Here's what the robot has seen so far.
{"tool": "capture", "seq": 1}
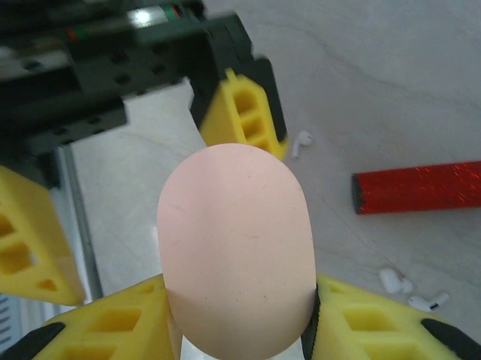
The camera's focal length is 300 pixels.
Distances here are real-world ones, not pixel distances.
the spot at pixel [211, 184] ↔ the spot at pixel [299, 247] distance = 1 inch
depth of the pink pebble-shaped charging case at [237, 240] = 3 inches
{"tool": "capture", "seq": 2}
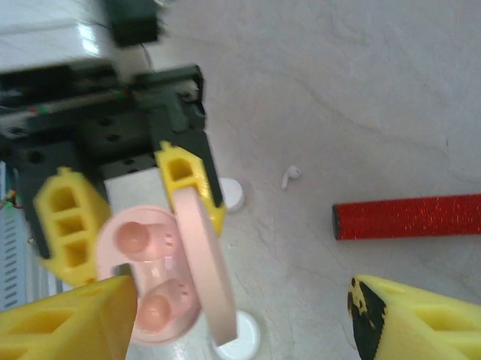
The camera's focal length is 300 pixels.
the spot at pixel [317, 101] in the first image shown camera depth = 13 inches
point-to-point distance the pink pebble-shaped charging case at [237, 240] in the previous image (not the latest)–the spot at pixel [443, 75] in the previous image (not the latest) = 14 inches
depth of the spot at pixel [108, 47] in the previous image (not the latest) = 4 inches
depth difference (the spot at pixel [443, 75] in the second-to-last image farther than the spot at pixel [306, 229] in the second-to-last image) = 9 inches
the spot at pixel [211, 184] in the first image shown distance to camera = 3 inches
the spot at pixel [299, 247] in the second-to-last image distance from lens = 3 inches
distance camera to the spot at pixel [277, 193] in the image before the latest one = 3 inches
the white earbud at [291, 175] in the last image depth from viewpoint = 14 inches
